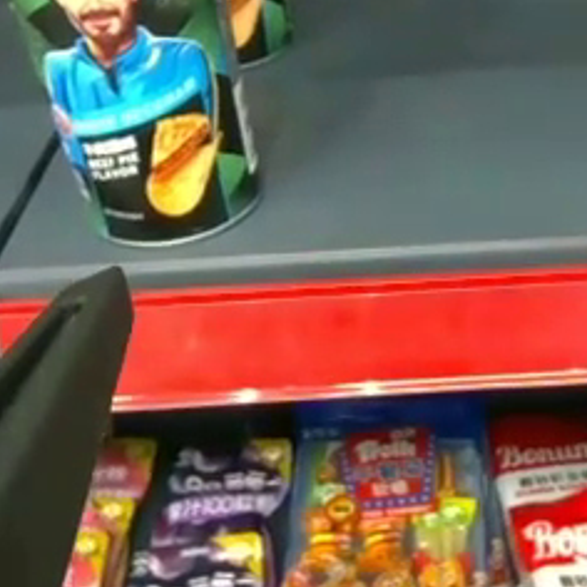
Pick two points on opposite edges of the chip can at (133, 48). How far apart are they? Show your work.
Physical span ≈ 5.9 cm
Edge pixels: (40, 67), (228, 30)
Span in pixels = √((228 − 40)² + (67 − 30)²) = 192 px
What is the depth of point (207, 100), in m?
0.264
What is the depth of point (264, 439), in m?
0.707
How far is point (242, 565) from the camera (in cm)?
63.9
